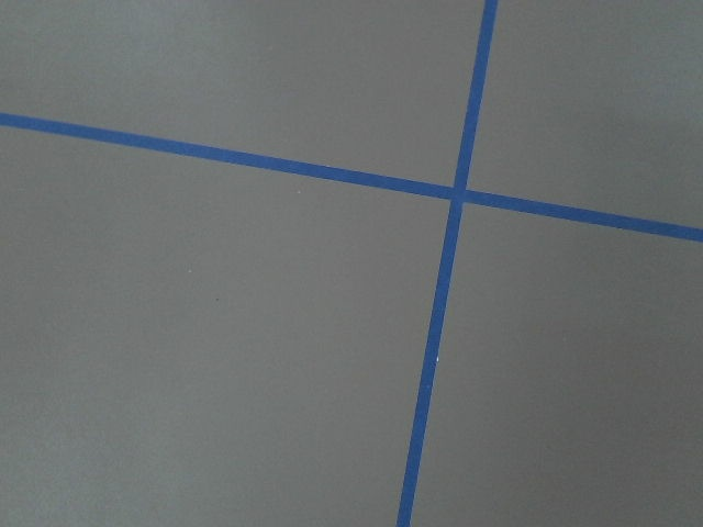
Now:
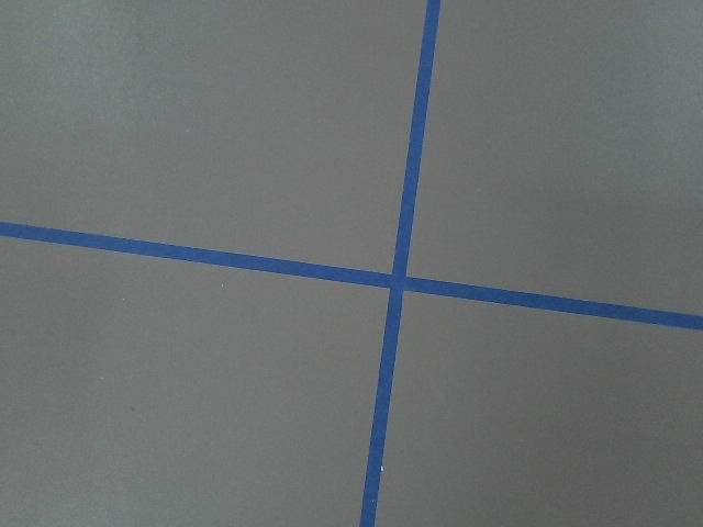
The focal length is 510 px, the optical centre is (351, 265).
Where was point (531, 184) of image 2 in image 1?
[584, 109]
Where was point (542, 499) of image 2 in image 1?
[578, 390]
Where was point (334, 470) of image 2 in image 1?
[395, 358]
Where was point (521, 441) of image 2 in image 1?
[562, 340]
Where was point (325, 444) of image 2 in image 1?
[388, 335]
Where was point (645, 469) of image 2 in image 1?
[672, 368]
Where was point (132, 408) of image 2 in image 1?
[217, 299]
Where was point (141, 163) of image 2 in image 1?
[227, 78]
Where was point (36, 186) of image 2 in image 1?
[132, 97]
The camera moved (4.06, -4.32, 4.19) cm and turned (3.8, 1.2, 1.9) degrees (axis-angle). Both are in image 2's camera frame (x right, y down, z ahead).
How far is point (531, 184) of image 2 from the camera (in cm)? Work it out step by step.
Match in image 1: (584, 109)
Lens distortion: small
With the camera's turn undone = (584, 109) rotated by (-3.8, -1.2, -1.9) degrees = (563, 139)
Disparity in y = 139 − 184 = -45 px
Pixels from centre = 139 − 265 = -126 px
Depth = (focal length × move down − pixels from centre × move ahead) ÷ disparity = (510 × (-4.32) − (-126) × 4.19) ÷ (-45) = (-2203.2 − (-527.94)) ÷ (-45) = -1675.26 ÷ (-45) = 37.2 cm
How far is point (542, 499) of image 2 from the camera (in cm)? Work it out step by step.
Match in image 1: (578, 390)
Lens distortion: small
With the camera's turn undone = (578, 390) rotated by (-3.8, -1.2, -1.9) degrees = (574, 418)
Disparity in y = 418 − 499 = -81 px
Pixels from centre = 418 − 265 = 153 px
Depth = (focal length × move down − pixels from centre × move ahead) ÷ disparity = (510 × (-4.32) − 153 × 4.19) ÷ (-81) = (-2203.2 − 641.07) ÷ (-81) = -2844.27 ÷ (-81) = 35.1 cm
